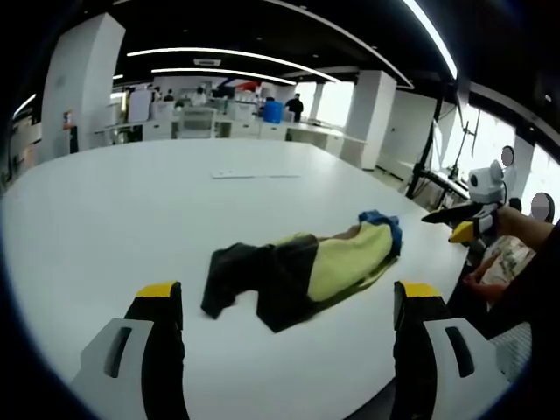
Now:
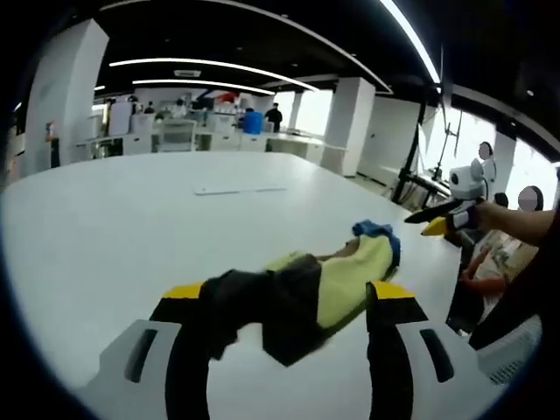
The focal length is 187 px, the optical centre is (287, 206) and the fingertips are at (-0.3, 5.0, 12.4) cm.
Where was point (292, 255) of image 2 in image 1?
[296, 234]
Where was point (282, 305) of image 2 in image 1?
[278, 276]
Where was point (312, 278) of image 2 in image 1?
[308, 255]
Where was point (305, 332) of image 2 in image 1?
[297, 304]
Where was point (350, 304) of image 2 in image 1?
[343, 282]
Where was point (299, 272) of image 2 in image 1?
[296, 248]
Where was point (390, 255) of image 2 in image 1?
[390, 244]
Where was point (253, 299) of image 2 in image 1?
[253, 269]
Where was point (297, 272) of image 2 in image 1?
[293, 248]
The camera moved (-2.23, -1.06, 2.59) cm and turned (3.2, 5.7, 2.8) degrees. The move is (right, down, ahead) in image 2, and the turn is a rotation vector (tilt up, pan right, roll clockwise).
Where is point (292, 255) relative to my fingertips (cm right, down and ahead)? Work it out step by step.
Same point in image 1: (296, 234)
Lens distortion: small
Without the rotation = (296, 234) rotated by (-3.2, -5.7, -2.8) degrees = (279, 245)
Parallax in x = 279 - 292 = -13 px
Pixels from centre = 279 - 287 = -8 px
Depth = (focal length × move right - pixels from centre × move ahead) / parallax = (187 × (-2.23) - (-8) × 2.59) / (-13) = (-417.01 - (-20.72)) / (-13) = -396.29 / (-13) = 30.5 cm
Right of the camera = (x - centre x) × depth / focal length = (292 - 287) × 30.5 / 187 = 0.8 cm
Down from the camera = (y - centre y) × depth / focal length = (255 - 206) × 30.5 / 187 = 8.0 cm
From the fingertips = (right, down, depth) - fingertips = (0.8, 8.0, 30.5) - (-0.3, 5.0, 12.4) = (1.1, 3.0, 18.1) cm
Between the fingers? no
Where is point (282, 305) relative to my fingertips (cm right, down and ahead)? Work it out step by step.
Same point in image 1: (278, 276)
Lens distortion: small
Without the rotation = (278, 276) rotated by (-3.2, -5.7, -2.8) degrees = (263, 290)
Parallax in x = 263 - 282 = -19 px
Pixels from centre = 263 - 287 = -24 px
Depth = (focal length × move right - pixels from centre × move ahead) / parallax = (187 × (-2.23) - (-24) × 2.59) / (-19) = (-417.01 - (-62.16)) / (-19) = -354.85 / (-19) = 18.7 cm
Right of the camera ≈ -0.6 cm
Down from the camera ≈ 11.0 cm
From the fingertips = (right, down, depth) - fingertips = (-0.6, 11.0, 18.7) - (-0.3, 5.0, 12.4) = (-0.3, 6.0, 6.3) cm
Between the fingers? no
